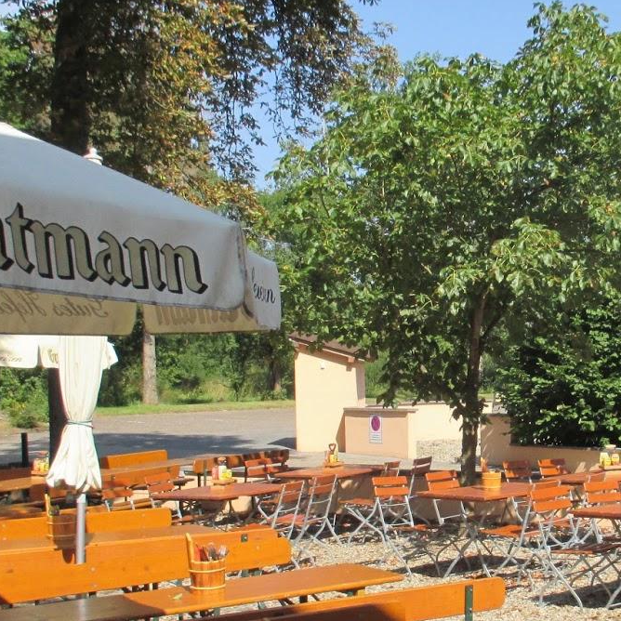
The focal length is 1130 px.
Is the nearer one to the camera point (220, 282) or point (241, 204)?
point (220, 282)

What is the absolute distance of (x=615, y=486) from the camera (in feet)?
31.5

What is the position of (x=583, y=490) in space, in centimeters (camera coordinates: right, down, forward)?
(244, 161, 1000)

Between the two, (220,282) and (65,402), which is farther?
(65,402)

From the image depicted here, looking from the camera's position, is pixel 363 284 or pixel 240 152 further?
pixel 240 152

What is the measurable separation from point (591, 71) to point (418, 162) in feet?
6.05

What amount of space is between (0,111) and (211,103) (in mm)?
2869

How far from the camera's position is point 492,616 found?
789cm

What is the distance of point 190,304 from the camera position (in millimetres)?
4006

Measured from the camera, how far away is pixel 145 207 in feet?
12.9

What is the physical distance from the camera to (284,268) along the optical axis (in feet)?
40.9

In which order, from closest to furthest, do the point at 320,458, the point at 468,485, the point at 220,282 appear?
the point at 220,282 → the point at 468,485 → the point at 320,458

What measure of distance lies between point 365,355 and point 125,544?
688 cm

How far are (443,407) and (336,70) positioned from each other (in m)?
10.7

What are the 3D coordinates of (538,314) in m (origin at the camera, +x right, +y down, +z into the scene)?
(2.49, 0.05, 12.34)

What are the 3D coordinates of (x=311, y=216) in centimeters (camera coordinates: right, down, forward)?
(1, -98, 1190)

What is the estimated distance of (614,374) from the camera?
15.6m

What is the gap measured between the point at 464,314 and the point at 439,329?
0.33 metres

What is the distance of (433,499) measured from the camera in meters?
11.8

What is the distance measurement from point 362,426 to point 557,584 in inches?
543

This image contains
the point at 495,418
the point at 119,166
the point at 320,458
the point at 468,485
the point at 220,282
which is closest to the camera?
the point at 220,282

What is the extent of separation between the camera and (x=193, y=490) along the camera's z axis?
35.6 feet

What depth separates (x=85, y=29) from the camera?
12052 mm
